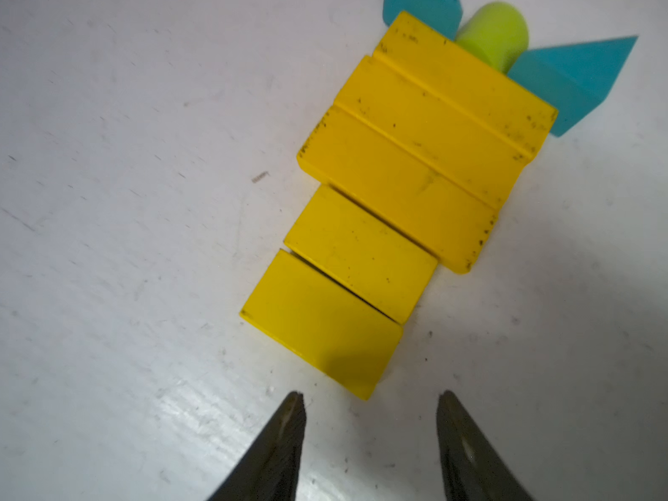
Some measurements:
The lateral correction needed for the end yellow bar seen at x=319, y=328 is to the left.
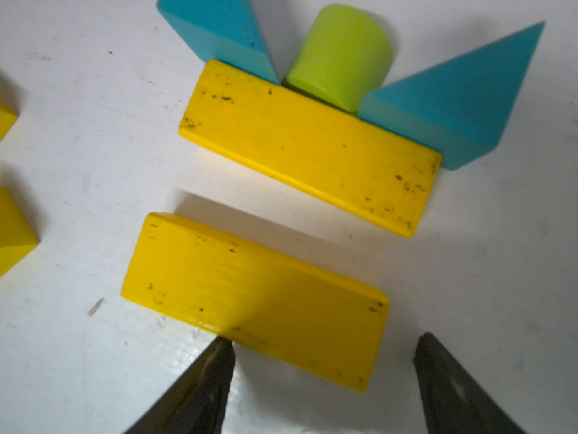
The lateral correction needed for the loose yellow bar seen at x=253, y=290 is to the left.
